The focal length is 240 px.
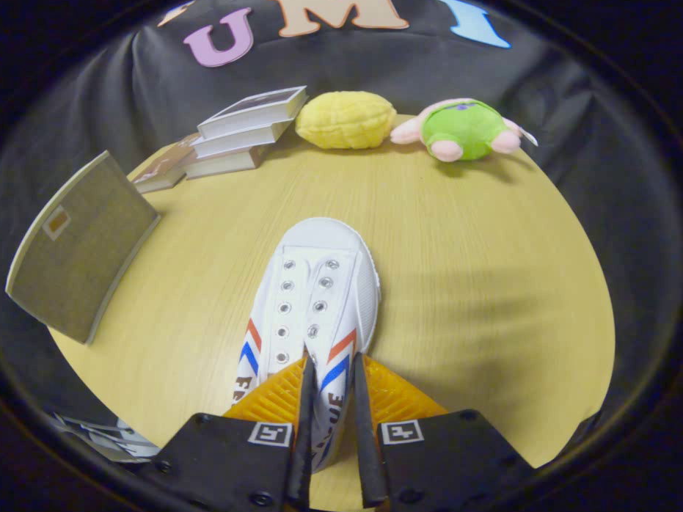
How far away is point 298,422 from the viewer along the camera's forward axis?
7.4 cm

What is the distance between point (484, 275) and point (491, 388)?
4.74 inches

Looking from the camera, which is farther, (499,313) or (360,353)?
(499,313)

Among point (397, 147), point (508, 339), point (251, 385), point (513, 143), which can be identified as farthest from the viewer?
point (397, 147)

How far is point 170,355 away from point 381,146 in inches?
18.27

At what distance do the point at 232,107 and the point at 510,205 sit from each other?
0.536 metres

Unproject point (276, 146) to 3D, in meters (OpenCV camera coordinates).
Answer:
(-0.127, -0.252, 0.421)

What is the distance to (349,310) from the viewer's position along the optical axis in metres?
0.157

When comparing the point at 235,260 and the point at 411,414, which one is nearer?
the point at 411,414

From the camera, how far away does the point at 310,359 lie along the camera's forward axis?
0.449 ft

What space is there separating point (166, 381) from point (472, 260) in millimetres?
351

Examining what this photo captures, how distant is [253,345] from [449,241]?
0.211 meters

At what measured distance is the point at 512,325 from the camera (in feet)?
0.546

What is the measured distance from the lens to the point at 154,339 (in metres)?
0.201

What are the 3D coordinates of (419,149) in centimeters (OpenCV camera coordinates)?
(13.5, -21.2, 36.1)

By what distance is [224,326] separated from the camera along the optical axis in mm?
207

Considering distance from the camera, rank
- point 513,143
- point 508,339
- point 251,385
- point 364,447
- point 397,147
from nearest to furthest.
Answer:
1. point 364,447
2. point 251,385
3. point 508,339
4. point 513,143
5. point 397,147

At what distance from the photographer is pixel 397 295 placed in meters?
0.203

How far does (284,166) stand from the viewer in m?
0.365

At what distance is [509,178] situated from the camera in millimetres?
293

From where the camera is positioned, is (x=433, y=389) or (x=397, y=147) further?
(x=397, y=147)

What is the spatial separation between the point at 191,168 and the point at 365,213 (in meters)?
0.357

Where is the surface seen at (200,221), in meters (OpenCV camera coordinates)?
(-0.207, -0.062, 0.310)
